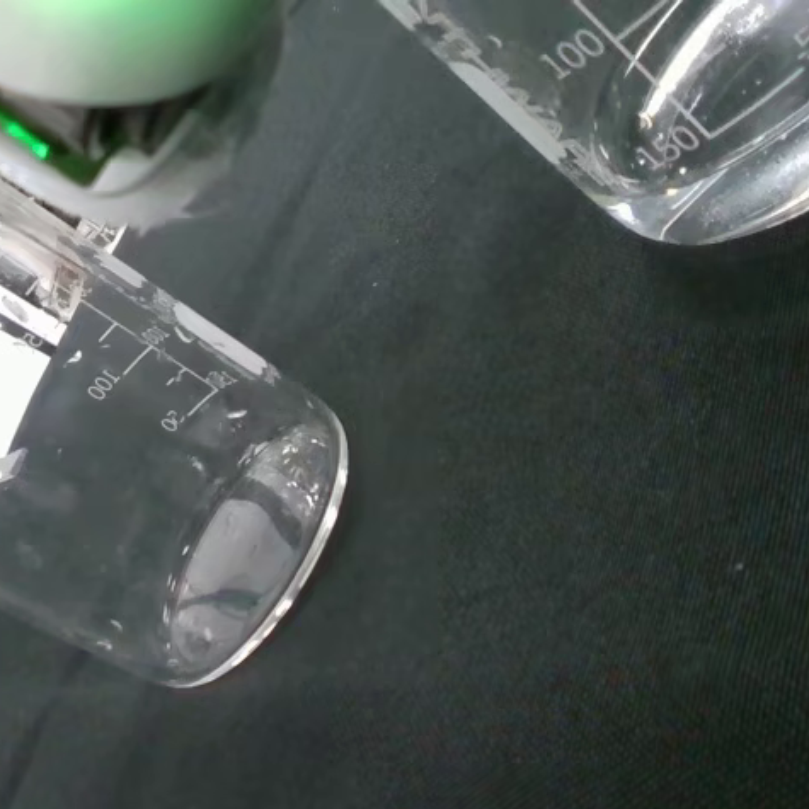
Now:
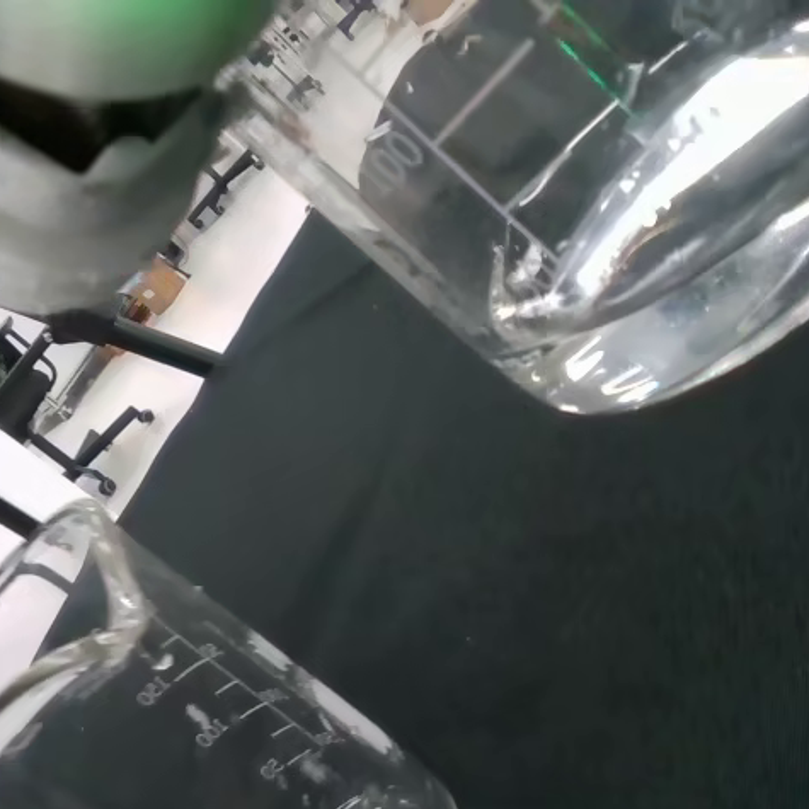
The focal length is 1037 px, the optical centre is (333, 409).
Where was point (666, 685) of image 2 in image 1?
[542, 274]
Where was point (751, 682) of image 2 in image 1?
[620, 247]
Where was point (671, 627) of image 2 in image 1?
[555, 220]
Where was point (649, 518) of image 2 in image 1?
hidden
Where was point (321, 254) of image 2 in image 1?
out of view
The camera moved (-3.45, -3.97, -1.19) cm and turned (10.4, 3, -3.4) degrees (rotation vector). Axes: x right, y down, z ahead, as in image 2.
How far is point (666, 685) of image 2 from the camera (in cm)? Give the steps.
In image 1: (542, 274)
Lens distortion: small
With the camera's turn undone = (542, 274) rotated by (-10.4, -3, 3.4) degrees = (487, 474)
Disparity in y = 474 − 685 = -211 px
Pixels from centre = 474 − 409 = 65 px
Depth = (focal length × move down − pixels from centre × move ahead) ÷ disparity = (1037 × (-3.97) − 65 × (-1.19)) ÷ (-211) = (-4116.89 − (-77.35)) ÷ (-211) = -4039.54 ÷ (-211) = 19.1 cm
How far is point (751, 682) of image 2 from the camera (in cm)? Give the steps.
In image 1: (620, 247)
Lens distortion: small
With the camera's turn undone = (620, 247) rotated by (-10.4, -3, 3.4) degrees = (563, 453)
Disparity in y = 453 − 682 = -229 px
Pixels from centre = 453 − 409 = 44 px
Depth = (focal length × move down − pixels from centre × move ahead) ÷ disparity = (1037 × (-3.97) − 44 × (-1.19)) ÷ (-229) = (-4116.89 − (-52.36)) ÷ (-229) = -4064.53 ÷ (-229) = 17.7 cm
